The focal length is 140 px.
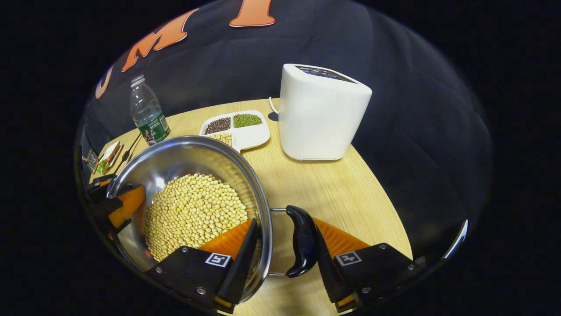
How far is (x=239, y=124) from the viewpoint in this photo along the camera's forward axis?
0.318 metres

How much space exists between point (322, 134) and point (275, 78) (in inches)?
18.19

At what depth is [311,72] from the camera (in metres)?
0.225

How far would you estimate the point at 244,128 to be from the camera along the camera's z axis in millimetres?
308

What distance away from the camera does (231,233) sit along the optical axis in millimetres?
100

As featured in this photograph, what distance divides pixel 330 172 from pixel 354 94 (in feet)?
0.458

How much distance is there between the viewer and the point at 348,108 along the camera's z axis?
148 mm

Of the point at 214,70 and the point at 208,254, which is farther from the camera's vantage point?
the point at 214,70

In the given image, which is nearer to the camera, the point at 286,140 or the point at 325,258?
the point at 325,258

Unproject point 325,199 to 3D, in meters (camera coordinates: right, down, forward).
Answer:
(0.067, 0.044, 0.190)

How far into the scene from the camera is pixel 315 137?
0.620 feet

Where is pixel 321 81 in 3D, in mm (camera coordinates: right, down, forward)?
(48, -110, 123)

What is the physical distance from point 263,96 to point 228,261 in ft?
2.011

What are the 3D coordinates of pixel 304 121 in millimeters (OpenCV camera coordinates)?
(34, -71, 170)

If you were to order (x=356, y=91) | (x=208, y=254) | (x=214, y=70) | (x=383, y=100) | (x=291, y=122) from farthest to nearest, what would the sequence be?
(x=383, y=100)
(x=214, y=70)
(x=291, y=122)
(x=356, y=91)
(x=208, y=254)

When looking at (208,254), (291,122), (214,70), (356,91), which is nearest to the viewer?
(208,254)

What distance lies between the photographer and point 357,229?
157mm

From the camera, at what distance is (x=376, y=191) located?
19.5cm

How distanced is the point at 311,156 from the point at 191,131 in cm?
30.5

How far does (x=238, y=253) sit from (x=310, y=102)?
6.89 inches

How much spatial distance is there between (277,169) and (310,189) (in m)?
0.064

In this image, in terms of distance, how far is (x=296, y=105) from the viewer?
15.5 cm

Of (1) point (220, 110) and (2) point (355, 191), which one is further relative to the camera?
(1) point (220, 110)
